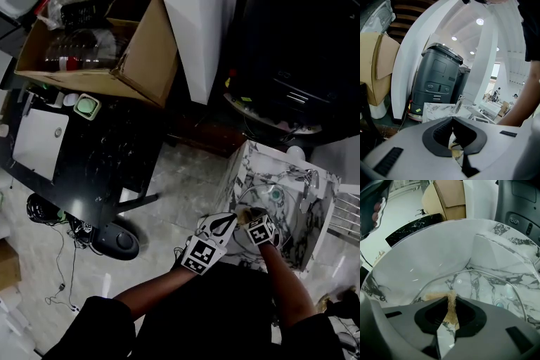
(1) Out of the tall grey machine near x=438, y=77 and the surface at x=468, y=47, which is closer in? Use a full sentence.
Solution: The tall grey machine near x=438, y=77 and the surface at x=468, y=47 differ in depth, and the closer of them is the tall grey machine near x=438, y=77.
(2) Find the distance between the surface at x=477, y=108 and the camera. Use a full sentence.
Solution: The distance from the camera to the surface at x=477, y=108 comes out to 77.8 cm.
(3) The surface at x=485, y=83 and the surface at x=440, y=45: which of them is farther from the lens? Use a full sentence.
Solution: Measured from the camera, the farther of the surface at x=485, y=83 and the surface at x=440, y=45 is the surface at x=485, y=83.
(4) Tell me if the surface at x=501, y=92 is beyond 700 cm from the camera.
Solution: no
(5) Does the surface at x=485, y=71 lie beyond 30 cm of the camera?
Solution: yes
(6) What's the z-distance of the surface at x=413, y=54 from the camera? Use a full sentence.
Solution: In this image, the depth of the surface at x=413, y=54 is roughly 50.3 cm.
